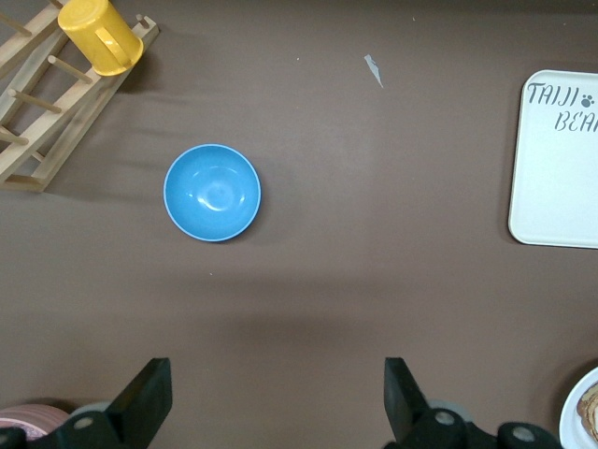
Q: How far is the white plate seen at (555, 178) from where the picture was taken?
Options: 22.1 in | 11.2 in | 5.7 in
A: 22.1 in
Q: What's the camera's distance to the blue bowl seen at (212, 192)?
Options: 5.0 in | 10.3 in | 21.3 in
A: 21.3 in
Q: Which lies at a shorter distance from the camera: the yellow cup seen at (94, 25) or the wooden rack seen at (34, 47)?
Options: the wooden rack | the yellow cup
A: the yellow cup
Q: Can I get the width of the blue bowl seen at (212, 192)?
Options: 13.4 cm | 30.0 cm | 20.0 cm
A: 13.4 cm
